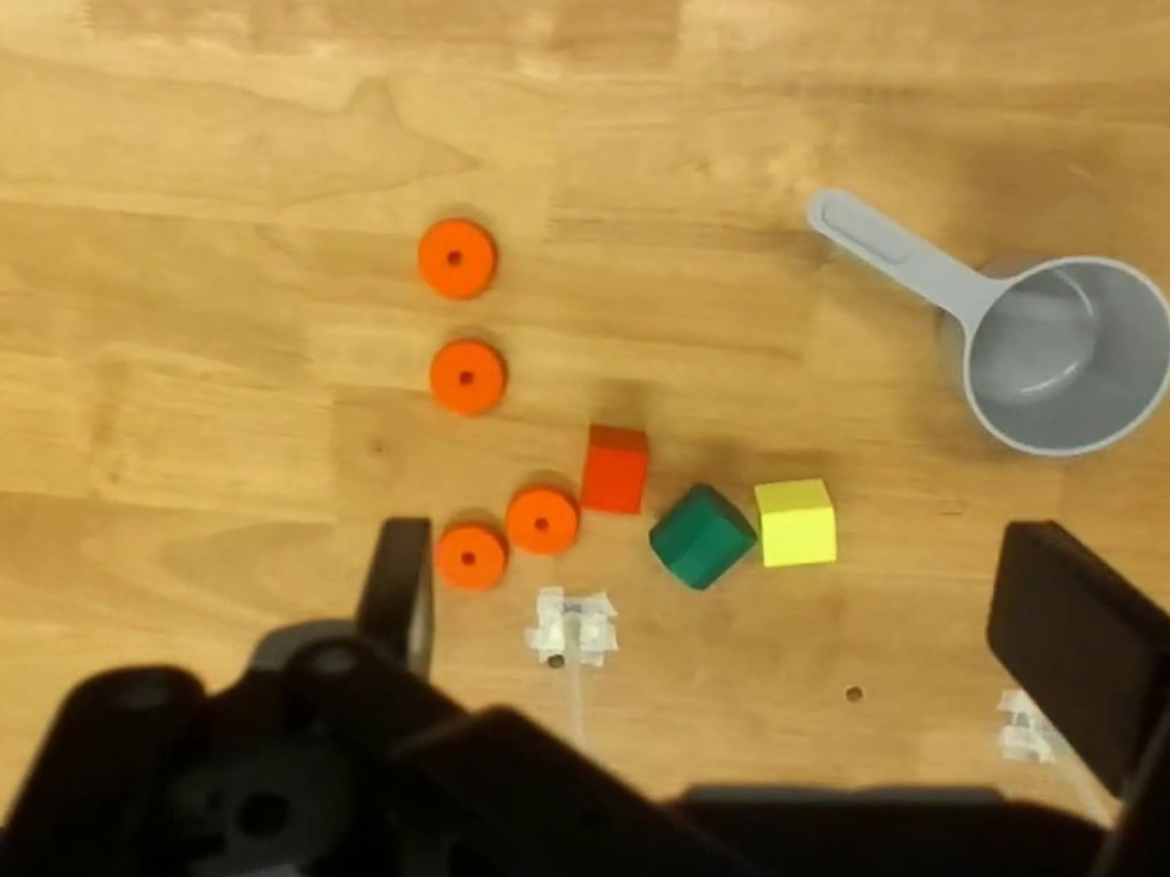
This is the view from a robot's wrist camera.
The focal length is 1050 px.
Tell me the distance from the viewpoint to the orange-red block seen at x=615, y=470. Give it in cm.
49.8 cm
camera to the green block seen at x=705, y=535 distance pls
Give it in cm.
49.8 cm
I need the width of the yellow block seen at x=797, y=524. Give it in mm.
37 mm
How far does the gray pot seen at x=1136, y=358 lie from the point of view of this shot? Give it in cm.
46.2 cm
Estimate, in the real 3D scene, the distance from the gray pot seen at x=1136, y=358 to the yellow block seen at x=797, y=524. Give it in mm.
162 mm
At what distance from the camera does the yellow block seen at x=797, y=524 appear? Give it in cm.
50.4 cm
